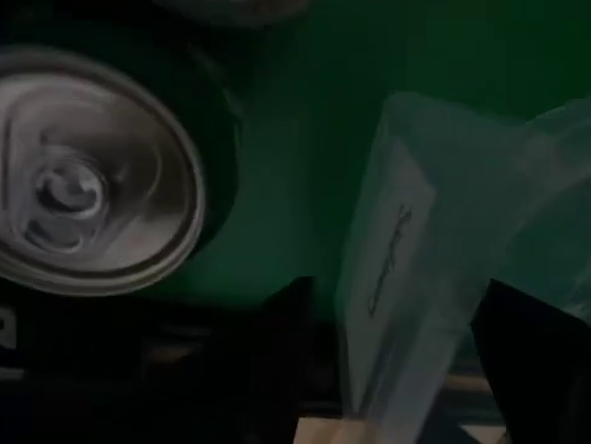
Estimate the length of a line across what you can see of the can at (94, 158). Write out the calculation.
Real size ≈ 6.2 cm
Edge pixels: (94, 24), (94, 295)
Size in the image = 295 - 24 = 271 px
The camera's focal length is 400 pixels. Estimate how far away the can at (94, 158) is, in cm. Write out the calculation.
Depth = focal length * real size / size in the image = 400 * 6.2 / 271 = 9.2 cm
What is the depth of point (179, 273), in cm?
23.8
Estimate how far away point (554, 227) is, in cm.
27.3
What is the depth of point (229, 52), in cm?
18.8
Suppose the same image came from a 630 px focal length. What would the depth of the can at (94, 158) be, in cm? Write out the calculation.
Depth = focal length * real size / size in the image = 630 * 6.2 / 271 = 14.4 cm
